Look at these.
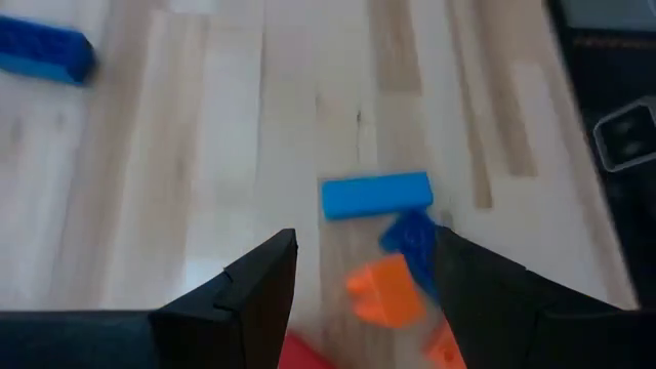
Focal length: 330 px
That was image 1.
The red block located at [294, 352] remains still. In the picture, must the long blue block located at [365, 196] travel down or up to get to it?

Down

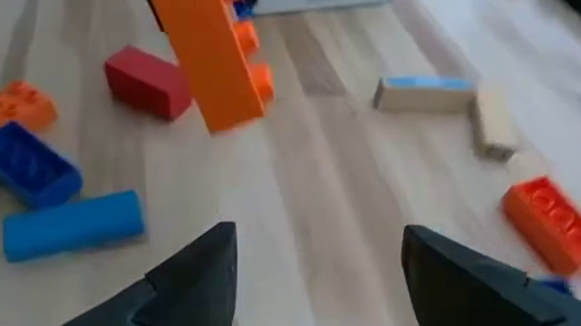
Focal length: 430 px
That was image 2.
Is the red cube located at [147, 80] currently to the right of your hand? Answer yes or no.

No

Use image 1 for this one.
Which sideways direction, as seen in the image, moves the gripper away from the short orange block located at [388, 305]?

Left

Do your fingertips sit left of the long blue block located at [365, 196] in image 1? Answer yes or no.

Yes

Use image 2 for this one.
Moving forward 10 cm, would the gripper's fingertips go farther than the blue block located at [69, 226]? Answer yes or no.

No

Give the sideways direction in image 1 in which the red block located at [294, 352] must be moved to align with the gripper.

Right

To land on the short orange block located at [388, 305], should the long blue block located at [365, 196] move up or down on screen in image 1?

Down

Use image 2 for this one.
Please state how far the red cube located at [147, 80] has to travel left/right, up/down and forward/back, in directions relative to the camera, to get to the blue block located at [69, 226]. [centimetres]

Left 2.5 cm, down 9.7 cm, back 6.2 cm

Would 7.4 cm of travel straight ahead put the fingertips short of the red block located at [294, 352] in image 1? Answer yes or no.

No

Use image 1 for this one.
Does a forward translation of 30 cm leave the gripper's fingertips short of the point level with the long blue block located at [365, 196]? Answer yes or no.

No

